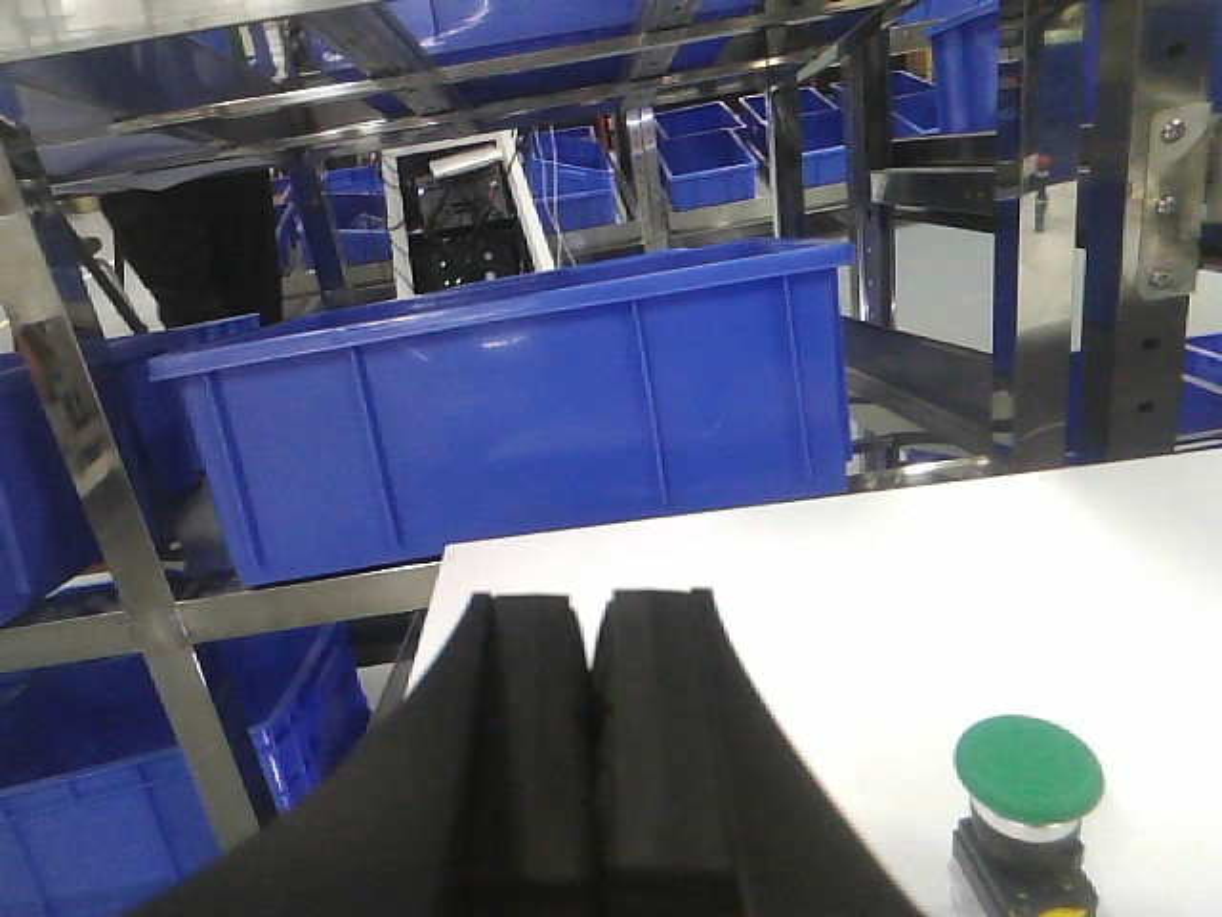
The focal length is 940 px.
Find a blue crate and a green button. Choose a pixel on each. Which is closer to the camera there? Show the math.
Blue crate: at (663, 383), depth ≈ 61.9 cm
Green button: at (1024, 765), depth ≈ 26.2 cm
Depths: 26.2 < 61.9
Closer: green button
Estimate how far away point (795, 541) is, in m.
0.515
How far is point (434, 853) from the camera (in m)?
0.067
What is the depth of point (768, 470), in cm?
63.3
